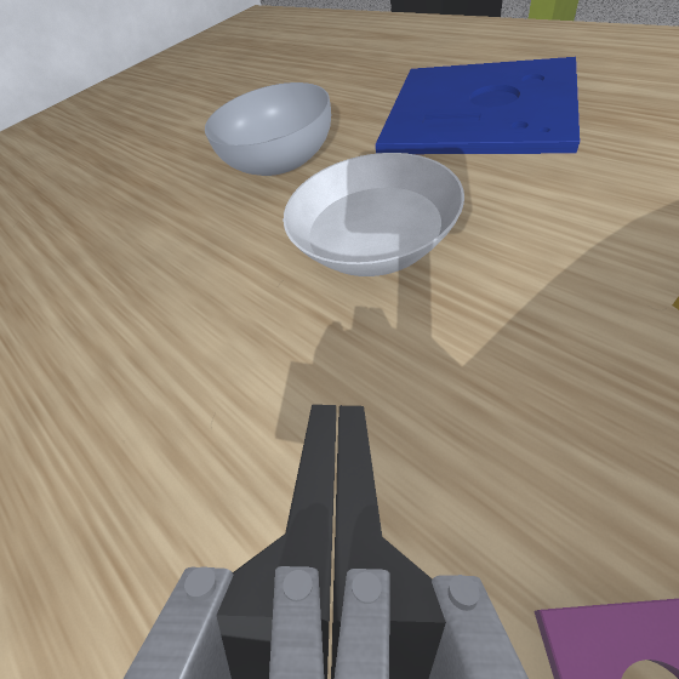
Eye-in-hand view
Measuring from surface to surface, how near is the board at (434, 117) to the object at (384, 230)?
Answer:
Around 44mm.
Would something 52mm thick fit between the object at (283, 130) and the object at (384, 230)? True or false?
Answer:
False.
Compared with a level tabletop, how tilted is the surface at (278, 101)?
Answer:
Around 77°.
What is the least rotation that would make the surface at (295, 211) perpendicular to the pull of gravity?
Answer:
Around 62°.
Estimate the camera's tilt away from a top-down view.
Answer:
Around 38°.
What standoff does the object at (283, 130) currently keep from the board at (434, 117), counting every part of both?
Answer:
Around 37mm.
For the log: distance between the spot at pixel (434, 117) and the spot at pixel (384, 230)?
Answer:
Around 143mm.
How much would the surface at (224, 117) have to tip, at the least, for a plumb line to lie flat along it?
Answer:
Around 6°.
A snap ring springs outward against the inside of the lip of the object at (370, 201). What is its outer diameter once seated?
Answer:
Around 106mm.
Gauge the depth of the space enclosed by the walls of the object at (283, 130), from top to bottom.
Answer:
Around 34mm.
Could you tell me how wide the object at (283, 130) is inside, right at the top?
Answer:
Around 97mm.
